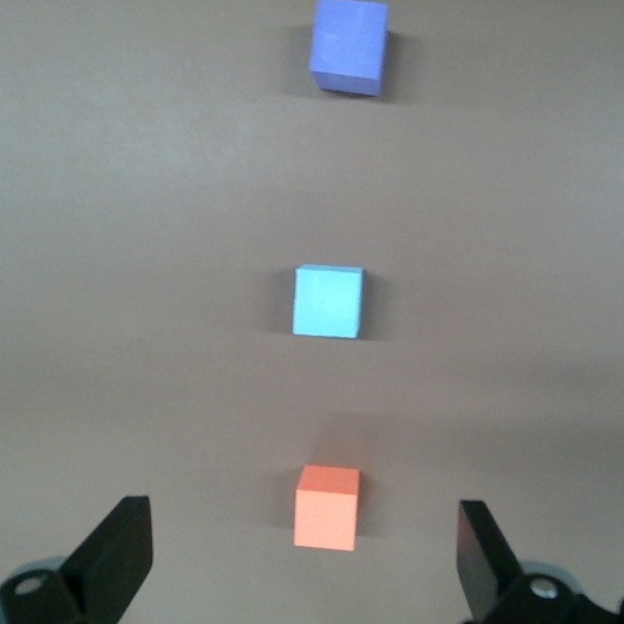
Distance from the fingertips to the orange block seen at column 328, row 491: 378mm.
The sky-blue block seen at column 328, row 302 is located 318mm from the end effector's fingertips.
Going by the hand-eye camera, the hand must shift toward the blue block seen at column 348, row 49 up.
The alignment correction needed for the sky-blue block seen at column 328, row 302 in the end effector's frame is 1mm left and 41mm up.
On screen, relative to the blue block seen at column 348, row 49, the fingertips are lower.
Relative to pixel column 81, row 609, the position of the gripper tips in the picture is higher.
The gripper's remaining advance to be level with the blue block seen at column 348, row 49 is 305mm.
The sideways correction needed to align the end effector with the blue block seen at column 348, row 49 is 17mm right.
